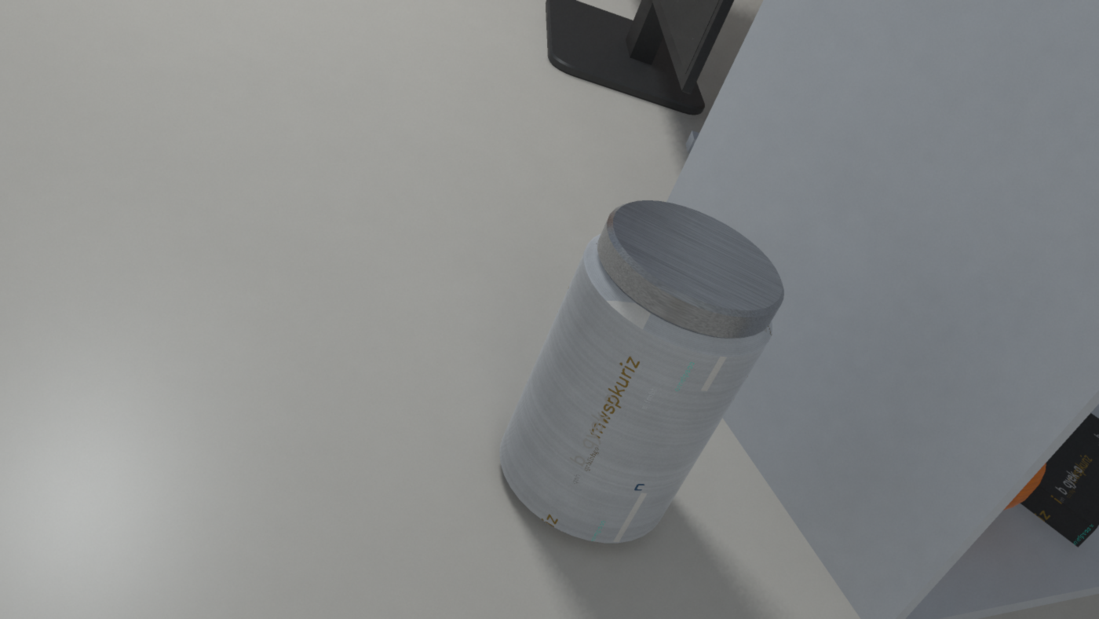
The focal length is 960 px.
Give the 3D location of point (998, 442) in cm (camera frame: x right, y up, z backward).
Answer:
(19.5, -5.8, -41.4)

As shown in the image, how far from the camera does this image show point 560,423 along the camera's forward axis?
0.42m

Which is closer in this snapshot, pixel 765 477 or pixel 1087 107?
pixel 1087 107

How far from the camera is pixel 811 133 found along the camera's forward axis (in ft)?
1.69

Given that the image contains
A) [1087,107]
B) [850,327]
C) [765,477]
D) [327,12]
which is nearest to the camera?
[1087,107]

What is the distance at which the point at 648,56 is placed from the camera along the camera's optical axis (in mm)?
1014

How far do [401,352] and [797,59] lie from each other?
0.27m

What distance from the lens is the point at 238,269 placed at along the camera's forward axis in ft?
1.73

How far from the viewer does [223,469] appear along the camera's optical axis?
41.5 cm

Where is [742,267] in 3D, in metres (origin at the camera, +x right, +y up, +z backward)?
(0.083, 0.018, -0.411)

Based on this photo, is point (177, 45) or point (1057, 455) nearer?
point (1057, 455)

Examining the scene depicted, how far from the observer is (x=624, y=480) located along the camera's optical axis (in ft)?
1.39

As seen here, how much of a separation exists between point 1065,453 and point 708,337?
1.232ft

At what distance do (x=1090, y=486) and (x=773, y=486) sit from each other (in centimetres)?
23.0

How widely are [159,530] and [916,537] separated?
1.101ft

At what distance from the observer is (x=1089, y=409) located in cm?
38.5

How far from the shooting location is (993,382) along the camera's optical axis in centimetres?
41.7
